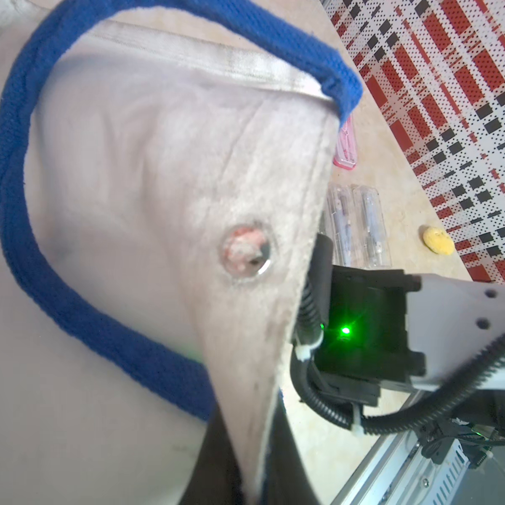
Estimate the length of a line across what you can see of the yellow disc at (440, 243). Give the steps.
Real size ≈ 7.0 cm
Opposite edges: (426, 229), (451, 254)
Size in the image = sqrt((451 - 426)^2 + (254 - 229)^2) = 35 px
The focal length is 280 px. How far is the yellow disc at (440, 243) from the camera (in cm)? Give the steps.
Depth = focal length * real size / size in the image = 280 * 7.0 / 35 = 56.0 cm
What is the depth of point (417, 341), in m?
0.156
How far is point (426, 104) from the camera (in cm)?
61.1
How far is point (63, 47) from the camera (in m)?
0.109
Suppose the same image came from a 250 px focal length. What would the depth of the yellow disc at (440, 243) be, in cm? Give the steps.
Depth = focal length * real size / size in the image = 250 * 7.0 / 35 = 50.0 cm
